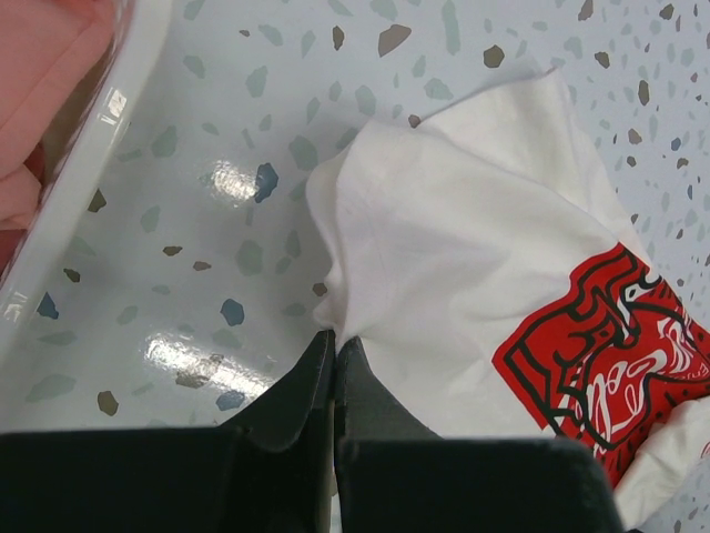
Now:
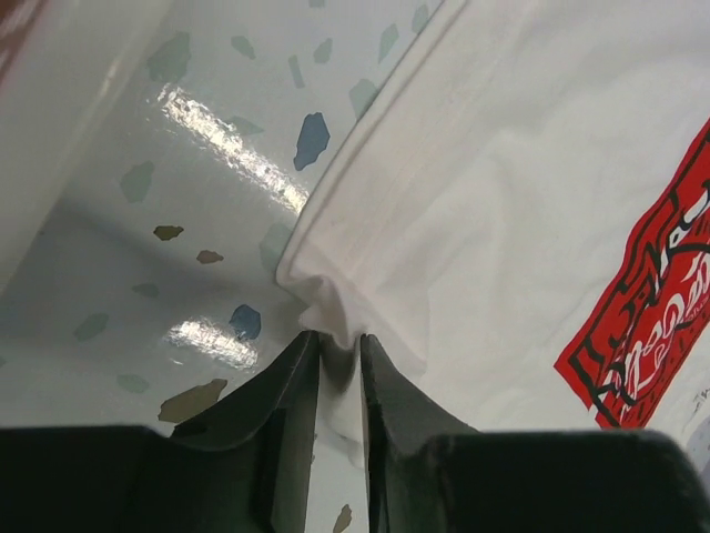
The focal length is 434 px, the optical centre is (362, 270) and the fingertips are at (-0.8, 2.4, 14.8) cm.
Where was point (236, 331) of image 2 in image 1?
[226, 318]
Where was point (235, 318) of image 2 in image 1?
[224, 308]
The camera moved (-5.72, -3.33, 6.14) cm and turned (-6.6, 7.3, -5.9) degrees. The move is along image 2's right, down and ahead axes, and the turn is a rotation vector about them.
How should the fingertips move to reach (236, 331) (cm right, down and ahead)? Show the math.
In image 1: (226, 318)
Lens distortion: small
Without the rotation = (226, 318) rotated by (6.6, -7.3, 5.9) degrees = (161, 251)
Disparity in y = 251 - 331 = -80 px
Pixels from centre = 251 - 270 = -19 px
Depth = (focal length * move down - pixels from centre * move ahead) / disparity = (434 * (-3.33) - (-19) * 6.14) / (-80) = (-1445.22 - (-116.66)) / (-80) = -1328.56 / (-80) = 16.6 cm
Right of the camera = (x - centre x) * depth / focal length = (236 - 362) * 16.6 / 434 = -4.8 cm
Down from the camera = (y - centre y) * depth / focal length = (331 - 270) * 16.6 / 434 = 2.3 cm
Offset = (right, down, depth) - fingertips = (-4.8, 2.3, 16.6) - (-0.8, 2.4, 14.8) = (-4.0, -0.1, 1.8) cm
Would the fingertips close on that exact spot? maybe
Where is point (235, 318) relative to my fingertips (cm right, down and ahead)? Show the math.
In image 1: (224, 308)
Lens distortion: small
Without the rotation = (224, 308) rotated by (6.6, -7.3, 5.9) degrees = (160, 241)
Disparity in y = 241 - 318 = -77 px
Pixels from centre = 241 - 270 = -29 px
Depth = (focal length * move down - pixels from centre * move ahead) / disparity = (434 * (-3.33) - (-29) * 6.14) / (-77) = (-1445.22 - (-178.06)) / (-77) = -1267.16 / (-77) = 16.5 cm
Right of the camera = (x - centre x) * depth / focal length = (235 - 362) * 16.5 / 434 = -4.8 cm
Down from the camera = (y - centre y) * depth / focal length = (318 - 270) * 16.5 / 434 = 1.8 cm
Offset = (right, down, depth) - fingertips = (-4.8, 1.8, 16.5) - (-0.8, 2.4, 14.8) = (-4.0, -0.6, 1.7) cm
Would the fingertips close on that exact spot? no
